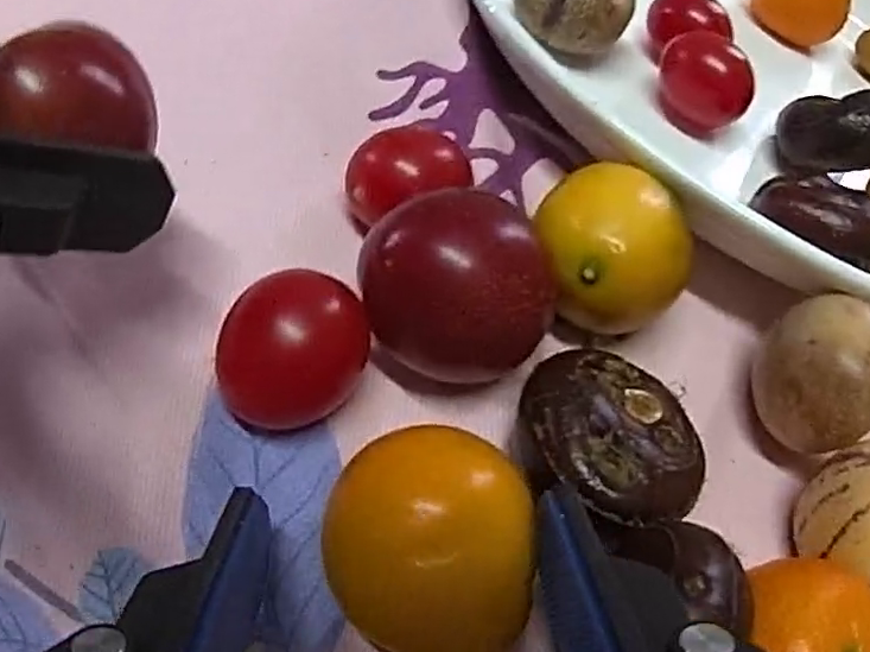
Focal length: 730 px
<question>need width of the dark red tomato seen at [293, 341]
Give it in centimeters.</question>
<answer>Around 2.9 centimeters, I'd say.</answer>
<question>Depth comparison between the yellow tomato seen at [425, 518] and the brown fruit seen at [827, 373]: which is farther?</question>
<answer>The brown fruit, I'd say.</answer>
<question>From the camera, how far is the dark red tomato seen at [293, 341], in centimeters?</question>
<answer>Depth: 13.3 centimeters.</answer>
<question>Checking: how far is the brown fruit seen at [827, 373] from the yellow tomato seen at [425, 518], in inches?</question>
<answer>The distance is about 3.9 inches.</answer>
